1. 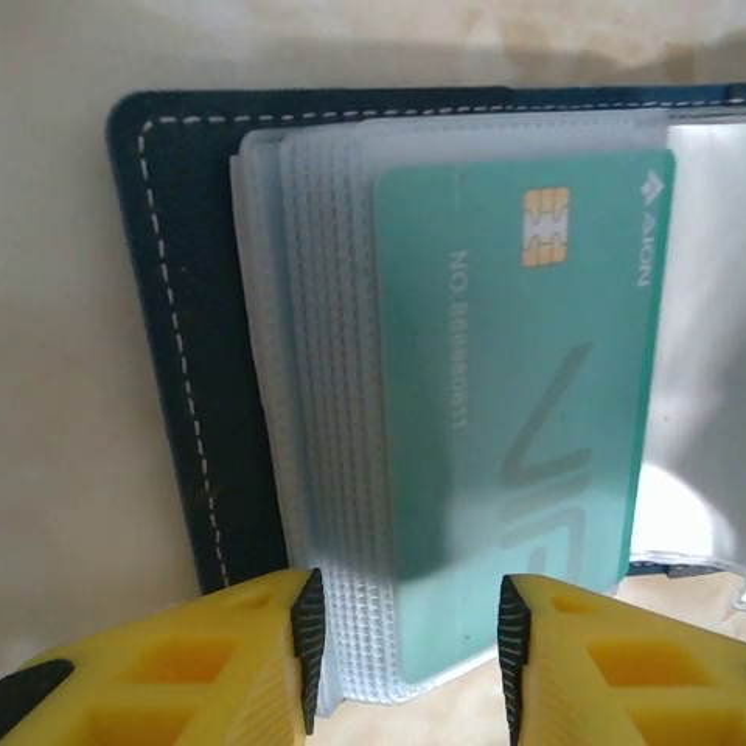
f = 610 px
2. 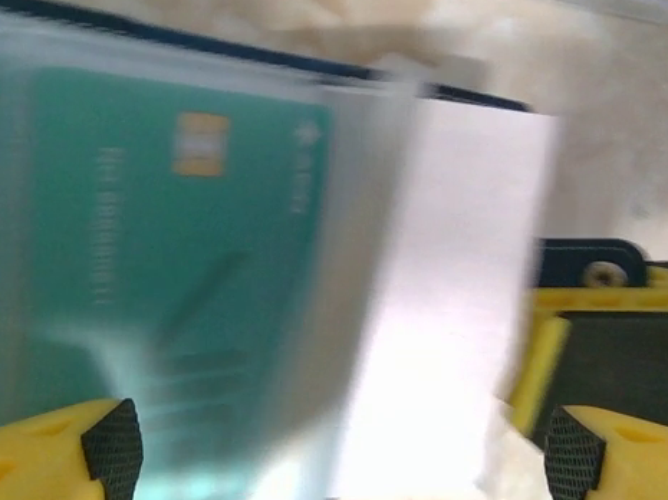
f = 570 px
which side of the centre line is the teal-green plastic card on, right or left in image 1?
right

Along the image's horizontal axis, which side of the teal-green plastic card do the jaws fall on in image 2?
right

